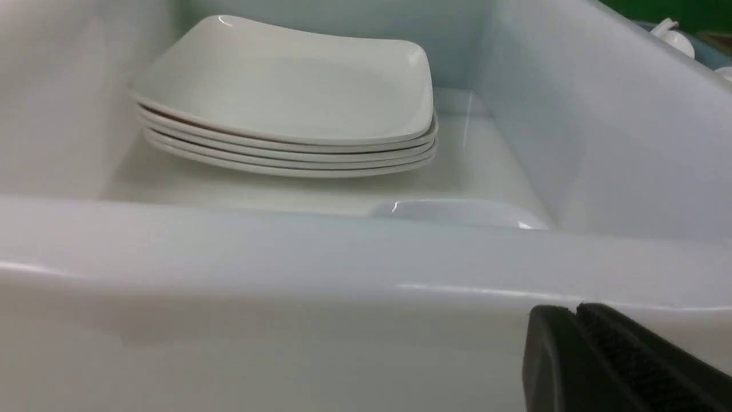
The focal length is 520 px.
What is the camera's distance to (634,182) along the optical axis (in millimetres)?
320

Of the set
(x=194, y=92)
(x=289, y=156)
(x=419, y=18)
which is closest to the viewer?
(x=289, y=156)

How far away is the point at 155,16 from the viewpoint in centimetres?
46.4

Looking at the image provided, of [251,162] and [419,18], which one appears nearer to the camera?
[251,162]

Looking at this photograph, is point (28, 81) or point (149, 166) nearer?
point (28, 81)

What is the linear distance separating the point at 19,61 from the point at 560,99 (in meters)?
0.370

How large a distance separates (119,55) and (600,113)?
1.165ft

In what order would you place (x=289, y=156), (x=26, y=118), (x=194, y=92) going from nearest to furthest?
(x=26, y=118)
(x=289, y=156)
(x=194, y=92)

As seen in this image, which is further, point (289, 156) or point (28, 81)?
point (289, 156)

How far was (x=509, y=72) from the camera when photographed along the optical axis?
0.517 meters

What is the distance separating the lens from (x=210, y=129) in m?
0.356

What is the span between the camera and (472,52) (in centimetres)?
58.4

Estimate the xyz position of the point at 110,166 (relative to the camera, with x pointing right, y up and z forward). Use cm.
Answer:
(-18.8, 3.4, 37.9)

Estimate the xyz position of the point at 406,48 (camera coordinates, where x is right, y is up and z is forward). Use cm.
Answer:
(4.1, 17.2, 54.3)

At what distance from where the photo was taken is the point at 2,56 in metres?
0.262

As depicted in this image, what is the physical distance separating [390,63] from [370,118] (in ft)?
0.340

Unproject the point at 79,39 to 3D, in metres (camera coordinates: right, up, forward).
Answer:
(-0.187, 0.112, 0.336)

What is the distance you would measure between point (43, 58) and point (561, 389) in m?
0.325

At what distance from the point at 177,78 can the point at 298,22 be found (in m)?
0.171

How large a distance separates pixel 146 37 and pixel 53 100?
0.520 ft

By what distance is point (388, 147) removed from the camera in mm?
369

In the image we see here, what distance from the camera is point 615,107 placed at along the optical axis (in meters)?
0.349

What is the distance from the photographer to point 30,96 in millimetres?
286
